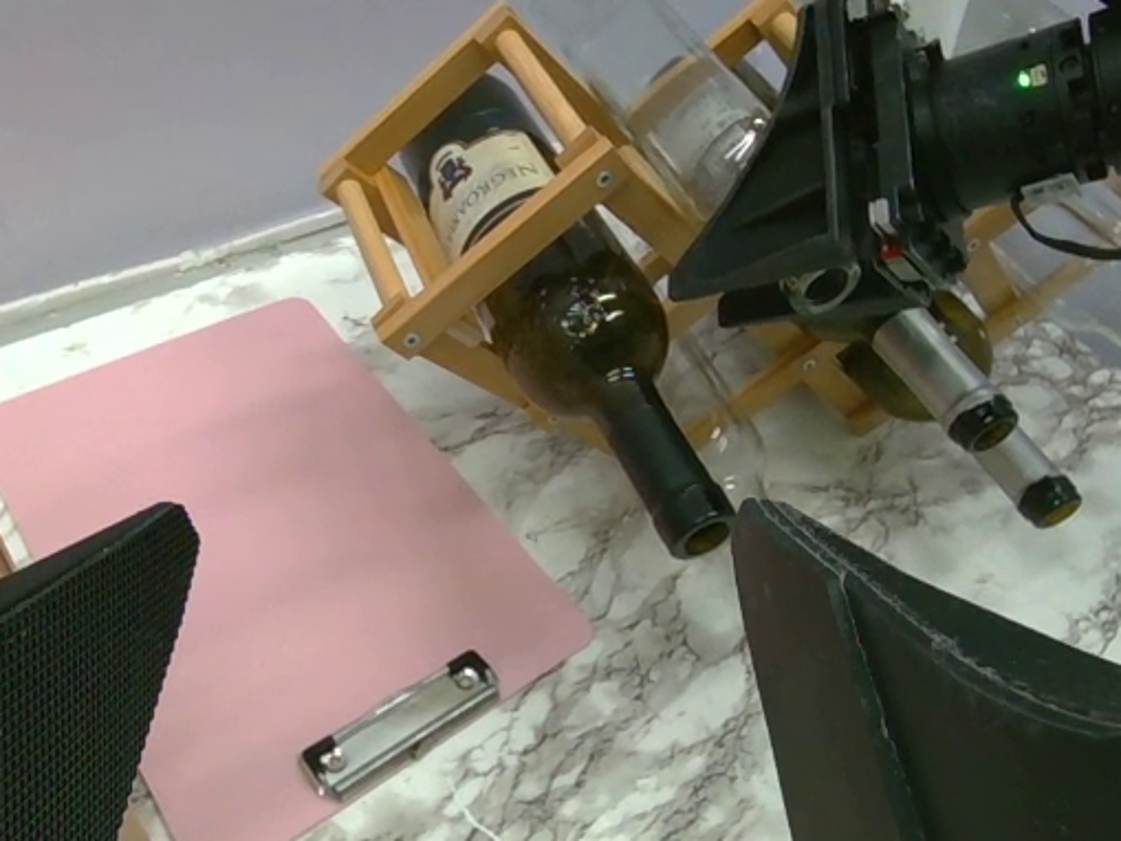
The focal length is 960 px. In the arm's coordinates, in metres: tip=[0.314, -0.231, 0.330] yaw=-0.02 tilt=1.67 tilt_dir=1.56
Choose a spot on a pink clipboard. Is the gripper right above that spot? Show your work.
Pink clipboard: at (294, 527)
Going straight down, the gripper lands: below the picture
Offset right in the picture ≈ -0.072 m
Offset up in the picture ≈ 0.231 m
Picture right, in the arm's axes = (cos(yaw), sin(yaw)) = (cos(-0.02), sin(-0.02)) = (1.000, -0.020)
Picture up, in the arm's axes = (-sin(yaw), cos(yaw)) = (0.020, 1.000)
Move = offset right × picture right + offset up × picture up = -0.072 × (1.000, -0.020) + 0.231 × (0.020, 1.000) = (-0.067, 0.232) m
Goal = tip + move = (0.314, -0.231) + (-0.067, 0.232) = (0.247, 0.001) m
Distance to move = √((-0.067)² + 0.232²) = 0.241 m
Lined up (within 0.02 m)? 0.241 ≥ 0.02, so no
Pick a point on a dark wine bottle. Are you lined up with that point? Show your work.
Dark wine bottle: at (589, 315)
Going straight down, the gripper lands: below the picture
Offset right in the picture ≈ 0.060 m
Offset up in the picture ≈ 0.218 m
Picture right, in the arm's axes = (cos(yaw), sin(yaw)) = (cos(-0.02), sin(-0.02)) = (1.000, -0.020)
Picture up, in the arm's axes = (-sin(yaw), cos(yaw)) = (0.020, 1.000)
Move = offset right × picture right + offset up × picture up = 0.060 × (1.000, -0.020) + 0.218 × (0.020, 1.000) = (0.064, 0.217) m
Goal = tip + move = (0.314, -0.231) + (0.064, 0.217) = (0.378, -0.014) m
Distance to move = √(0.064² + 0.217²) = 0.226 m
Lined up (within 0.02 m)? 0.226 ≥ 0.02, so no
